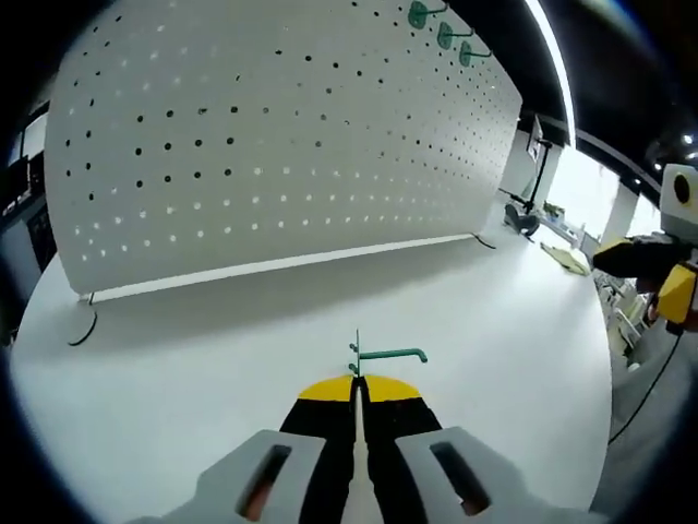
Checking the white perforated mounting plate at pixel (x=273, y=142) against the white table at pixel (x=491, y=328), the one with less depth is the white perforated mounting plate.
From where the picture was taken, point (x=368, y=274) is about twenty-six centimetres away.
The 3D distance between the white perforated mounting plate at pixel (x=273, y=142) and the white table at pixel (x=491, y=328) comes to twenty-nine centimetres.
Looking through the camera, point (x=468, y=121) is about twenty-seven centimetres away.
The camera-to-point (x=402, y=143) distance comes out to twenty-three centimetres.
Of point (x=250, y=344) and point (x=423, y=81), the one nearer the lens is point (x=250, y=344).
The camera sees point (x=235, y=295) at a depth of nineteen centimetres.
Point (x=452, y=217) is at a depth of thirty-eight centimetres.
